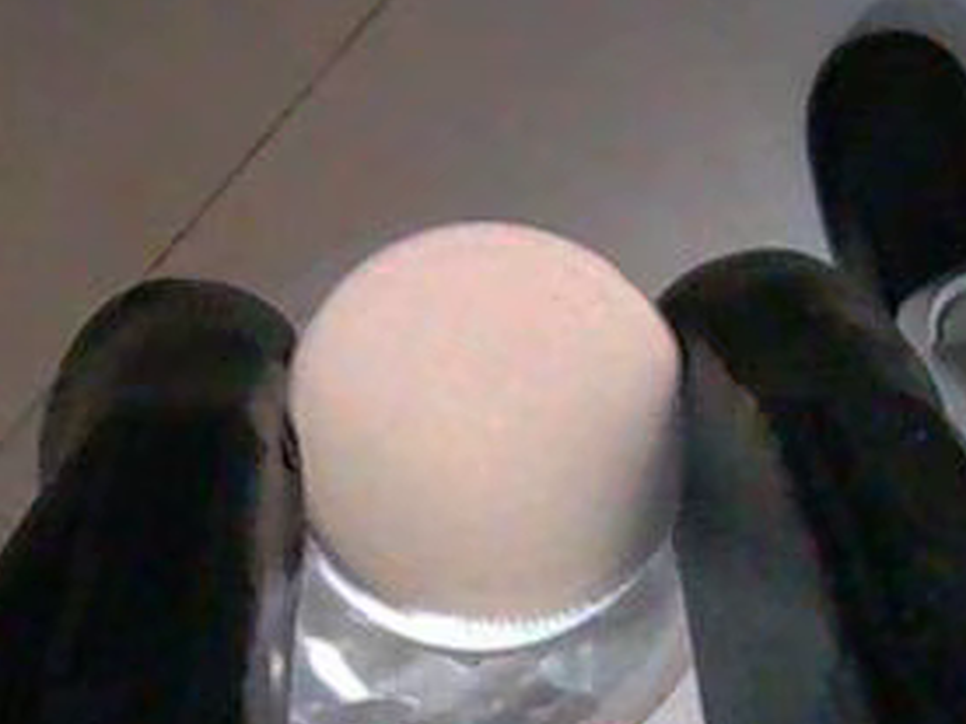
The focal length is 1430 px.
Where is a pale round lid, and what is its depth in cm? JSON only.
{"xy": [488, 375], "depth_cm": 8.9}
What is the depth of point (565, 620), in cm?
9.0
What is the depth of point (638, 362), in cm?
9.2
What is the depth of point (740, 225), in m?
0.627
